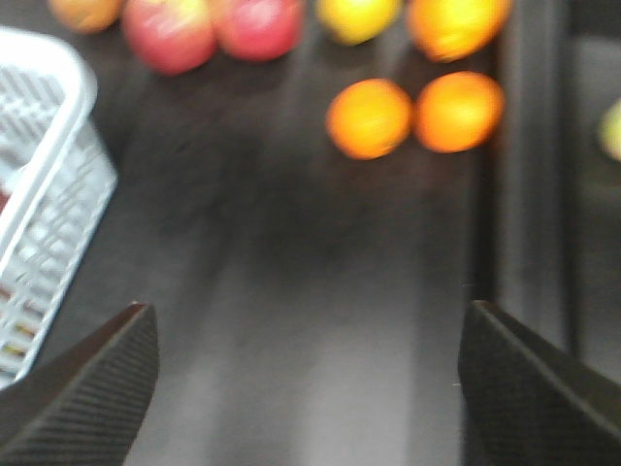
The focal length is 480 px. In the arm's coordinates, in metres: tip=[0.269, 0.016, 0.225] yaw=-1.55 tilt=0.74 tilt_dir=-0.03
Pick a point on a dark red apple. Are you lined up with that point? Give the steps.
Dark red apple: pixel (169, 33)
Where the gripper would land if it went straight down: (286, 384)
Gap right in the image ≈ -0.126 m
Gap up in the image ≈ 0.329 m
Image right, in the arm's axes = (cos(yaw), sin(yaw)) = (cos(-1.55), sin(-1.55)) = (0.021, -1.000)
Image up, in the arm's axes = (-sin(yaw), cos(yaw)) = (1.000, 0.021)
Move = gap right × image right + gap up × image up = -0.126 × (0.021, -1.000) + 0.329 × (1.000, 0.021) = (0.326, 0.133) m
New position = tip + move = (0.269, 0.016) + (0.326, 0.133) = (0.595, 0.149) m
Length of the move = √(0.326² + 0.133²) = 0.352 m
Lined up (within 0.02 m)? 0.352 ≥ 0.02, so no
